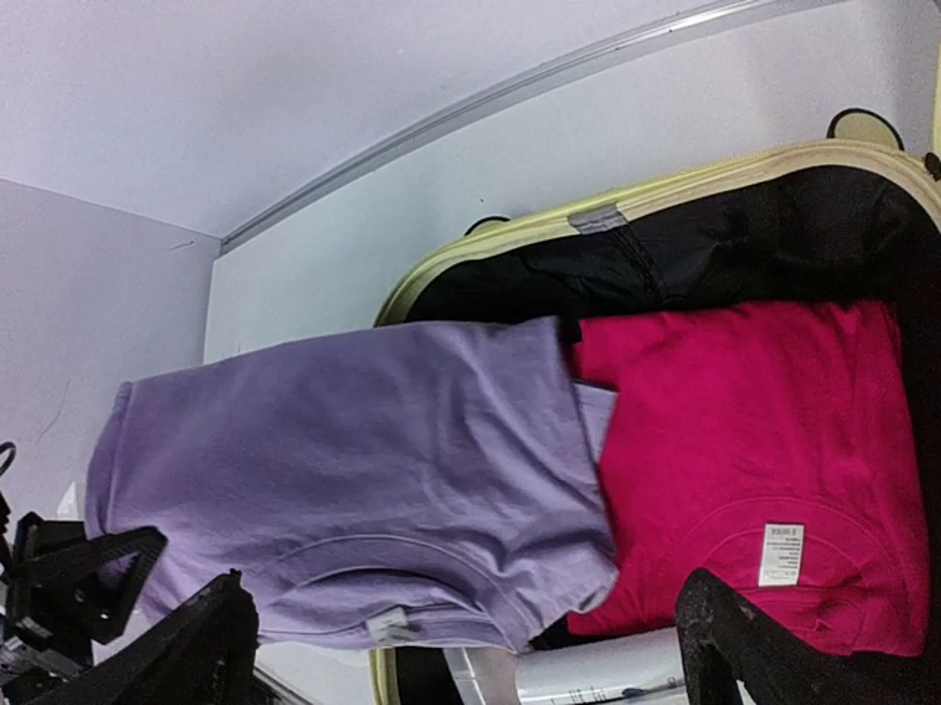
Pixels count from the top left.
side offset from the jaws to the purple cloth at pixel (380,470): left by 4.8 cm
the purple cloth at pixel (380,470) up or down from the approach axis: down
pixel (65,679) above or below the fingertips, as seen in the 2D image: below
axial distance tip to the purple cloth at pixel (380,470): 17.3 cm
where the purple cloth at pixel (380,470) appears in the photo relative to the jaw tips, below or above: above
